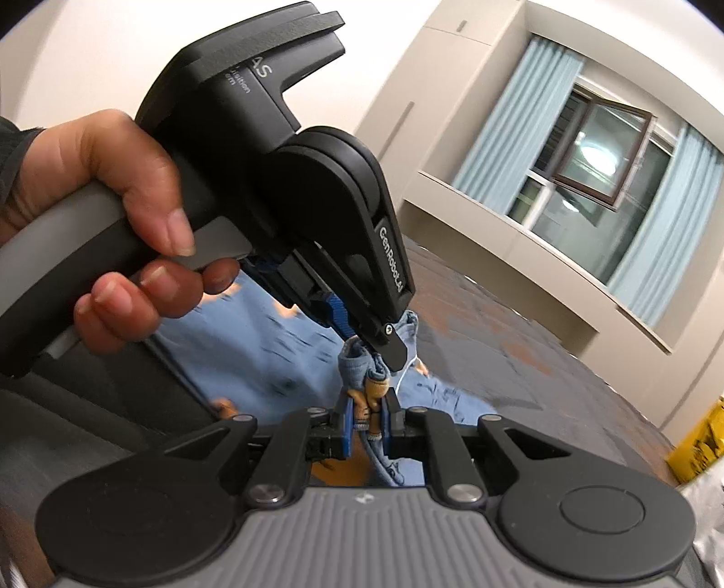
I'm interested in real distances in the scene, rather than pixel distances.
(1) What is the distance between the spot at <446, 107> and the spot at <108, 486>, measured point to point? Round it.
Solution: 7ft
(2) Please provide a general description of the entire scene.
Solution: A hand at the left holds a black gripping device, while the jaws in the foreground pinch a piece of blue fabric with orange patches. The fabric lies on a dark grey, cloth-covered surface. In the background are pale walls and cabinetry, along with a window flanked by light blue curtains.
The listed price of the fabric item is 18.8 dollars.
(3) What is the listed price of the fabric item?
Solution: 18.8 dollars
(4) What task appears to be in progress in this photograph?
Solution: A piece of blue fabric is being gripped and handled with a hand-held gripper.
(5) If you measured from the camera, would the spot at <463, 258> or the spot at <252, 84> be closer?
Solution: The spot at <252, 84>
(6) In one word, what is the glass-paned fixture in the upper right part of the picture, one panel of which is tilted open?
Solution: Window
(7) Relative to the camera, is the spot seen at <253, 344> farther off than the spot at <108, 486>? (Y/N)
Solution: Y
